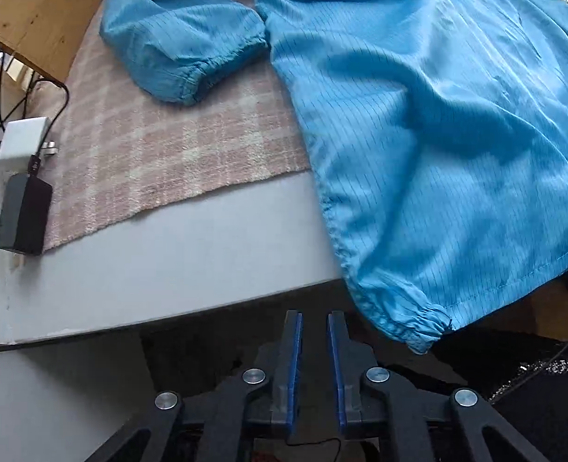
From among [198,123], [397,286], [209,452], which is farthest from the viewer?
[198,123]

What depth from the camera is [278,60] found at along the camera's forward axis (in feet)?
0.704

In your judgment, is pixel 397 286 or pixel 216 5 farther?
pixel 216 5

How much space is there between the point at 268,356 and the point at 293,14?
32.3 cm

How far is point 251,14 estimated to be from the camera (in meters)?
0.233

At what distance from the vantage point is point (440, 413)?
0.183ft

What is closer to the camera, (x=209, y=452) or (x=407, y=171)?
(x=209, y=452)

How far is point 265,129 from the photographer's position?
21.3cm

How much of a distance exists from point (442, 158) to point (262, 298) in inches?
6.76

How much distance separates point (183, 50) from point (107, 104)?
0.091 metres

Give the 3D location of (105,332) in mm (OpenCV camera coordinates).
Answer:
(-147, 78, 188)

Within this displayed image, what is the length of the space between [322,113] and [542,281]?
0.229 m

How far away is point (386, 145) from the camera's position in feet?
0.598

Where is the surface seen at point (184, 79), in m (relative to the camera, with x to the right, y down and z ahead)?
(-0.089, -0.131, 0.214)

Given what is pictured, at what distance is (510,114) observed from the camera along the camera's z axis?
0.189 meters

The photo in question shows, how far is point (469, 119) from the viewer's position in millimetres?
189

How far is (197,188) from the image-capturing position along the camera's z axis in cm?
20.2

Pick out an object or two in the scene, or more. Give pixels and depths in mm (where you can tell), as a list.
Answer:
- blue pinstriped jacket (434, 114): 192 mm
- pink plaid cloth (155, 152): 210 mm
- white adapter (23, 137)
- table (155, 264): 191 mm
- black power brick (23, 214)
